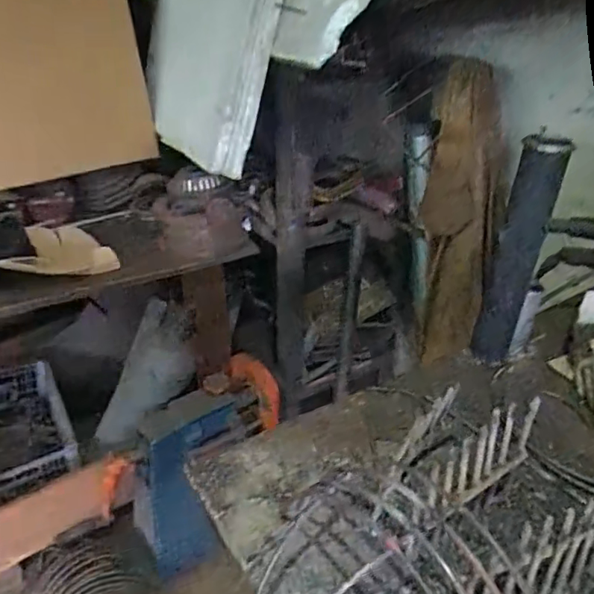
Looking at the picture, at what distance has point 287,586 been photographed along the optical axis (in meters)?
0.456

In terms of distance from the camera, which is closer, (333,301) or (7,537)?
(7,537)

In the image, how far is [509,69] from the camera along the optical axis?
3.536 feet

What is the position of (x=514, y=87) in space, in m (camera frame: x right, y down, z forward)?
(0.427, -0.411, 1.084)

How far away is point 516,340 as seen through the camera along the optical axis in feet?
2.432

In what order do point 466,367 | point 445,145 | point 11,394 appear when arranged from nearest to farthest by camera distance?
point 466,367 < point 445,145 < point 11,394

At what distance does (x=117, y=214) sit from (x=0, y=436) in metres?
0.725

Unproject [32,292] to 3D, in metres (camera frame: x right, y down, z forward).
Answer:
(-0.540, -0.008, 1.126)

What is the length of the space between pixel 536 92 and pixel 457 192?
24.0cm

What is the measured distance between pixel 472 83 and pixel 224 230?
65.4 centimetres

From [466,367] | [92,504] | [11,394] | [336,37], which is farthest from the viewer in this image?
[11,394]

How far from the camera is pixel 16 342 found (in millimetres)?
1859

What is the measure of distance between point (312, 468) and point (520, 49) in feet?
3.166

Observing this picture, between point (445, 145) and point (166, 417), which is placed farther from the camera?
point (166, 417)

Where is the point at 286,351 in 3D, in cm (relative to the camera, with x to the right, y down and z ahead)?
(-3.0, 15.3, 153.9)

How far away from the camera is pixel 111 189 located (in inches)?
58.90

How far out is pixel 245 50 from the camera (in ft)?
3.886

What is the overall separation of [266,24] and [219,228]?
1.549ft

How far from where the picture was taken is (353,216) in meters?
1.352

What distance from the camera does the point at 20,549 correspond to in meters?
1.293

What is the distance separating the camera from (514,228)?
65.0 centimetres

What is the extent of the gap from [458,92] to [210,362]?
857 millimetres

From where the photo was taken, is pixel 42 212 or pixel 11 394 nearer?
pixel 42 212
